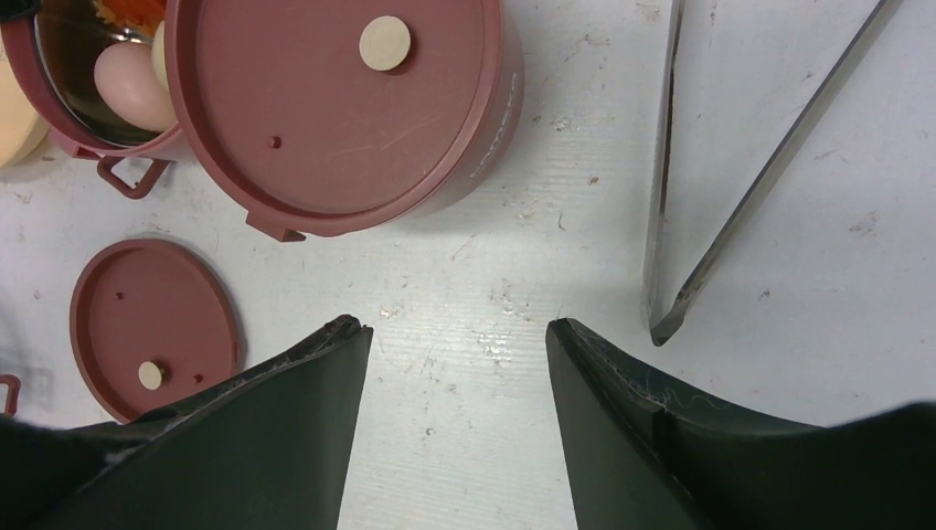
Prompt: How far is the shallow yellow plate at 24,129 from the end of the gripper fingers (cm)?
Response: ~38.4 cm

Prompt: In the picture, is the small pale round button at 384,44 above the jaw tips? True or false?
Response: true

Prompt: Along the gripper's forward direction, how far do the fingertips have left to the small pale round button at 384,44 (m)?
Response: ~0.101 m

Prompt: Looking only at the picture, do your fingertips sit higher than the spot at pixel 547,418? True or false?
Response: true

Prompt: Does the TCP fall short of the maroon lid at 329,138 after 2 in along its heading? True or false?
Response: true

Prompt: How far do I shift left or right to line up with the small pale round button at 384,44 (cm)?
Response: left by 2.7 cm

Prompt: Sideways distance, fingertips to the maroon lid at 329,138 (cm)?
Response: left by 5.3 cm

